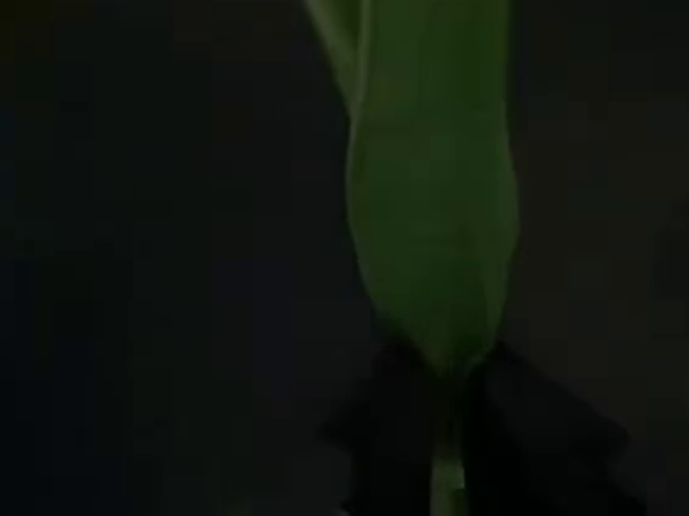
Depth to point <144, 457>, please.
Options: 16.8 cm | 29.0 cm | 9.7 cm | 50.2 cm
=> 29.0 cm
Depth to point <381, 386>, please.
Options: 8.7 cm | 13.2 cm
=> 8.7 cm
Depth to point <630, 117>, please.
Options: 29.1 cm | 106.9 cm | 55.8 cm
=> 29.1 cm
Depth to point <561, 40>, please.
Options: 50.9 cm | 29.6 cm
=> 29.6 cm
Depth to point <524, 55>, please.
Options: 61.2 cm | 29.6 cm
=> 29.6 cm
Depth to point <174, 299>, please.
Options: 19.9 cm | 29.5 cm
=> 29.5 cm
